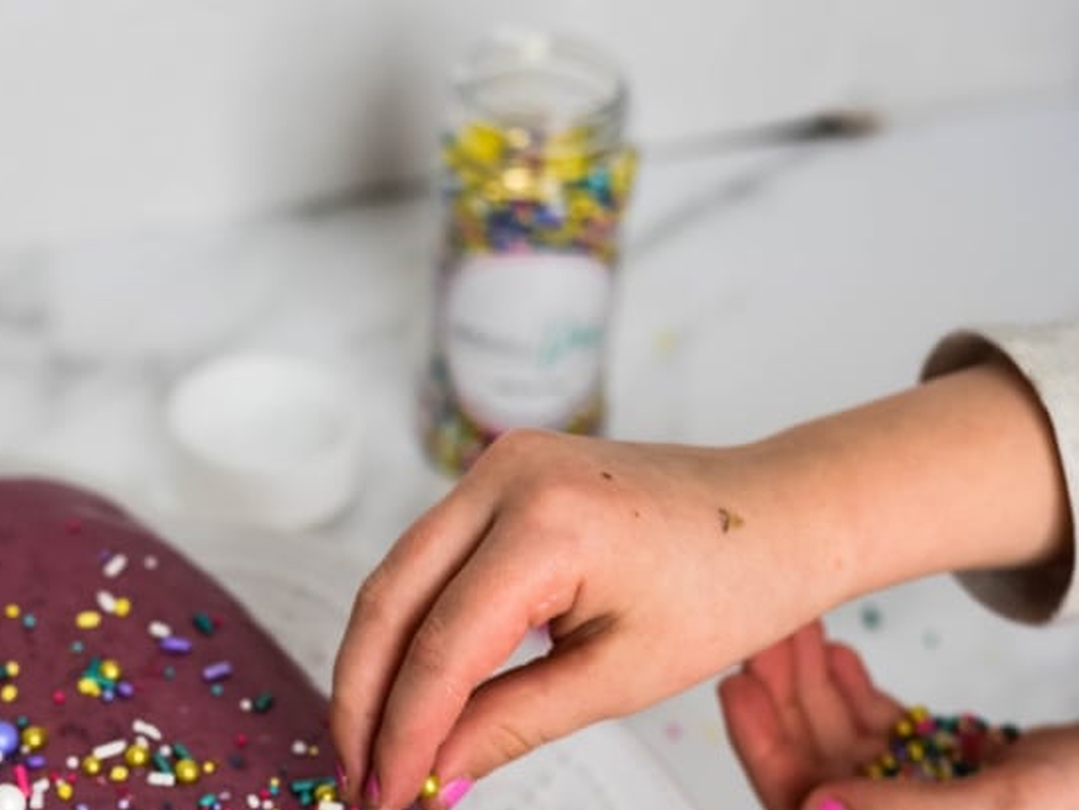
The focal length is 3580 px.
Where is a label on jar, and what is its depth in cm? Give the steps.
Position in the image: (525, 335)
Endpoints: (495, 432), (547, 250)
Size in pixels = sqrt((547 - 495)**2 + (432 - 250)**2) = 189 px
Actual size ~ 5.3 cm
Depth = focal length * actual size / size in pixels = 3580 * 5.3 / 189 = 100.4 cm
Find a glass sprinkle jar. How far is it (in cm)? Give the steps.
Position in the image: (525, 242)
Endpoints: (462, 472), (551, 38)
Size in pixels = sqrt((551 - 462)**2 + (472 - 38)**2) = 443 px
Actual size ~ 12.4 cm
Depth = focal length * actual size / size in pixels = 3580 * 12.4 / 443 = 100.2 cm
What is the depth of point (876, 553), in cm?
85.9
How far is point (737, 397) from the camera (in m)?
1.085
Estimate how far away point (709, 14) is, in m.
1.153
